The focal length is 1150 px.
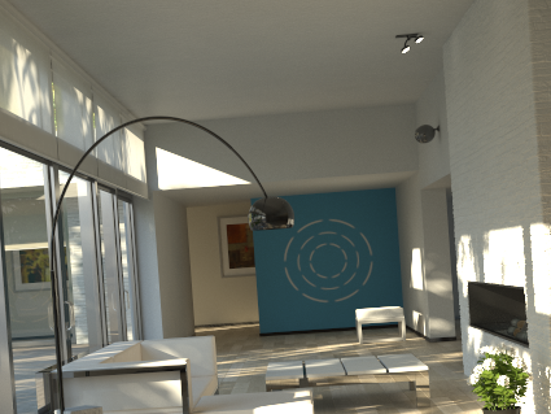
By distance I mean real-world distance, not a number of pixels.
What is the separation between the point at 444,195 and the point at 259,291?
442cm

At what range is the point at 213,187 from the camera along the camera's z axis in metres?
15.1

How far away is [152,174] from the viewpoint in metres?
14.9

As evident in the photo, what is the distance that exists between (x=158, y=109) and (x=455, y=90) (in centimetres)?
447

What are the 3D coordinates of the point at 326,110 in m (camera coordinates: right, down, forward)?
(0.64, -1.22, 14.90)

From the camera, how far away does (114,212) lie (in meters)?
12.8

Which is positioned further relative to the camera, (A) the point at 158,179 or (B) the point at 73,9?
(A) the point at 158,179

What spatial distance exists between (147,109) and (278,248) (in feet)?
17.4

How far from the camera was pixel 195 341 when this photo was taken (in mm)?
8313

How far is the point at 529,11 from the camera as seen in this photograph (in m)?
7.16

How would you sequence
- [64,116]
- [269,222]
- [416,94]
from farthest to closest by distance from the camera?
[416,94] → [64,116] → [269,222]

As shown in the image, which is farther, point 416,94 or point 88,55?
point 416,94

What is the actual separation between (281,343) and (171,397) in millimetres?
10146

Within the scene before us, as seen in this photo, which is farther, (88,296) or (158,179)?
(158,179)

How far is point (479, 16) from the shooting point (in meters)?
8.89

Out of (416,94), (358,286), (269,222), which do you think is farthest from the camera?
(358,286)

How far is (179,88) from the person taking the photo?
12162 mm

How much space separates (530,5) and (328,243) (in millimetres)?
11262

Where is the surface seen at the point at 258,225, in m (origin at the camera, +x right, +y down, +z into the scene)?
(-0.10, 0.11, 6.90)

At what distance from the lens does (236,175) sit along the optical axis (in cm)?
1487

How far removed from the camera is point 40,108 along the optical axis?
8.63 metres

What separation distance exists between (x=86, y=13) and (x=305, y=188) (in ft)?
28.8

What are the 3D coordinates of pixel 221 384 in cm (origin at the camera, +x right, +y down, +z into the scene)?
(-54, 175, 1121)
